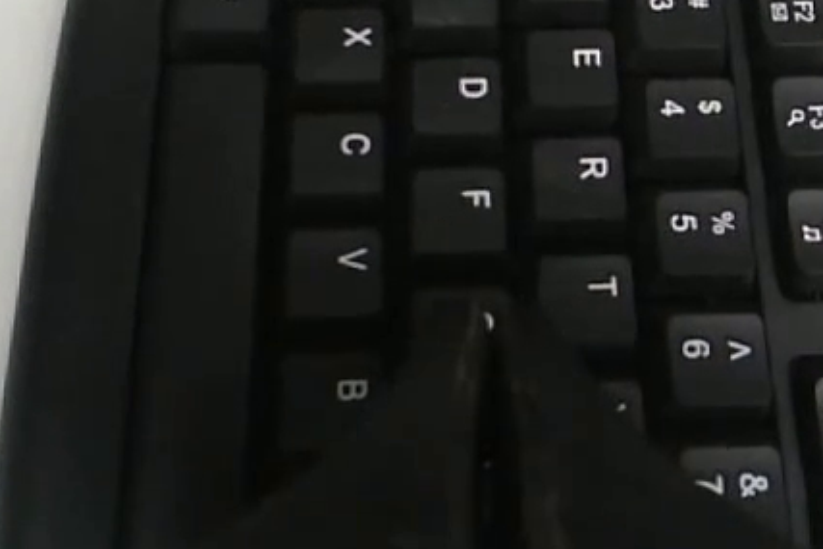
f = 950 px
Q1. distance left right from fingers to the keyboard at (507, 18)?
A1. right by 0.4 cm

Q2. Guess how far the keyboard is from the lens.
A2. 16.0 cm

